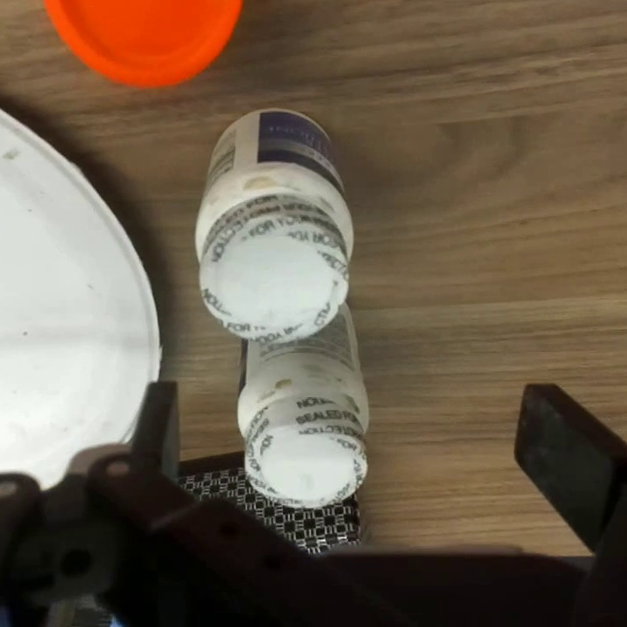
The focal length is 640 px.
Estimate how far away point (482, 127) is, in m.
0.225
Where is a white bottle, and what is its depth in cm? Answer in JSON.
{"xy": [302, 393], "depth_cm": 19.6}
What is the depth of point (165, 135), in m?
0.233
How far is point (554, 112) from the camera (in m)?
0.221
